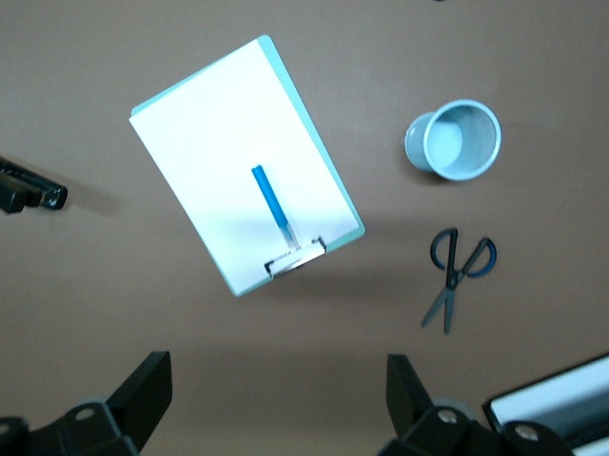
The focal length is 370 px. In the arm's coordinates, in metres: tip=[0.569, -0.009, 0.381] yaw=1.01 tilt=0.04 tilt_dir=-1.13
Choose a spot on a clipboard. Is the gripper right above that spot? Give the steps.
Clipboard: at (220, 124)
Where the gripper would land: (302, 231)
Offset right in the image ≈ -0.113 m
Offset up in the image ≈ 0.153 m
Image right, in the arm's axes = (cos(yaw), sin(yaw)) = (cos(1.01), sin(1.01)) = (0.532, 0.847)
Image up, in the arm's axes = (-sin(yaw), cos(yaw)) = (-0.847, 0.532)
Move = offset right × image right + offset up × image up = -0.113 × (0.532, 0.847) + 0.153 × (-0.847, 0.532) = (-0.190, -0.014) m
Goal = tip + move = (0.569, -0.009) + (-0.190, -0.014) = (0.379, -0.023) m
Length of the move = √((-0.190)² + (-0.014)²) = 0.191 m
Lined up (within 0.02 m)? 0.191 ≥ 0.02, so no
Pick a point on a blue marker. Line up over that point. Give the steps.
Blue marker: at (273, 203)
Where the gripper would land: (302, 231)
Offset right in the image ≈ -0.040 m
Offset up in the image ≈ 0.042 m
Image right, in the arm's axes = (cos(yaw), sin(yaw)) = (cos(1.01), sin(1.01)) = (0.532, 0.847)
Image up, in the arm's axes = (-sin(yaw), cos(yaw)) = (-0.847, 0.532)
Move = offset right × image right + offset up × image up = -0.040 × (0.532, 0.847) + 0.042 × (-0.847, 0.532) = (-0.057, -0.012) m
Goal = tip + move = (0.569, -0.009) + (-0.057, -0.012) = (0.512, -0.021) m
Length of the move = √((-0.057)² + (-0.012)²) = 0.058 m
Lined up before the move (within 0.02 m)? 0.058 ≥ 0.02, so no
